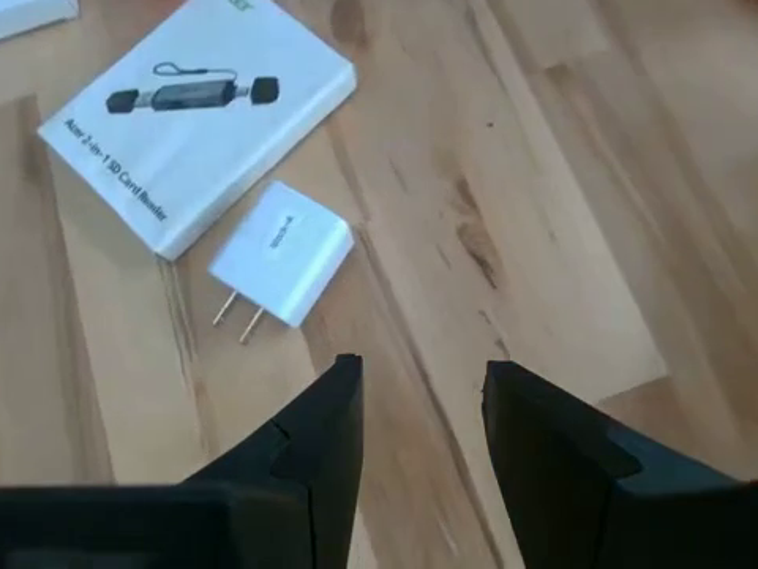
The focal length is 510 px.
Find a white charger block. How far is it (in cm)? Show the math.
Location: (280, 253)
Opposite edges: (251, 300), (318, 202)
Apparent span = √((318 − 251)² + (300 − 202)²) = 119 px
Actual span ≈ 4.5 cm
Distance = focal length × actual span / apparent span = 510 × 4.5 / 119 = 19.3 cm
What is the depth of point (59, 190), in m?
0.23
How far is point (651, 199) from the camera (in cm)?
21.8
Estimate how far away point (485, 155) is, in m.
0.23
